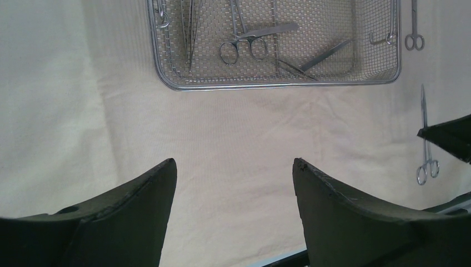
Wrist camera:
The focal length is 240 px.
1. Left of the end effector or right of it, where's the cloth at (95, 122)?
left
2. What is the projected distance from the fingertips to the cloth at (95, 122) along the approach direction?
10 cm
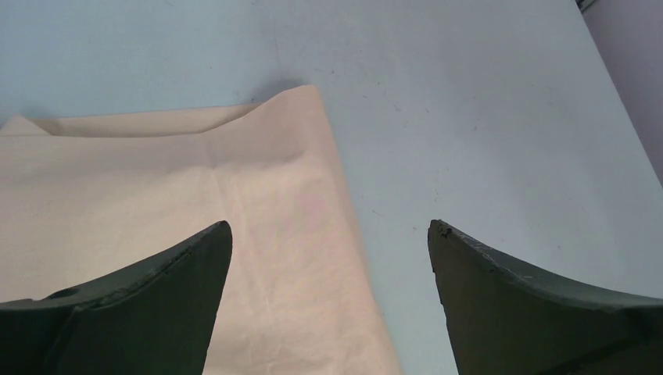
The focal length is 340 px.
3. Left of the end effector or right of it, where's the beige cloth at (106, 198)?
left
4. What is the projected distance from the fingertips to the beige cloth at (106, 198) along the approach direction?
12 cm
